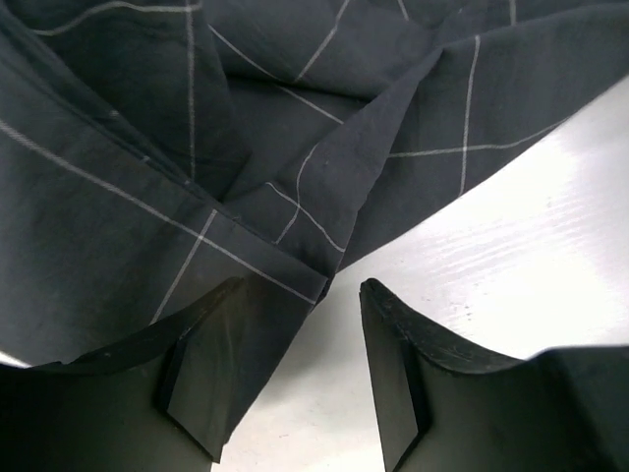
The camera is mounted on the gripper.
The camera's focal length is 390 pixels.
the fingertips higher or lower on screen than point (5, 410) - higher
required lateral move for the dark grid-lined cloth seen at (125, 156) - left
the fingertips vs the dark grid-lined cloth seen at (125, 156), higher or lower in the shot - lower
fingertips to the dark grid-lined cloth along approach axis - 1.5cm
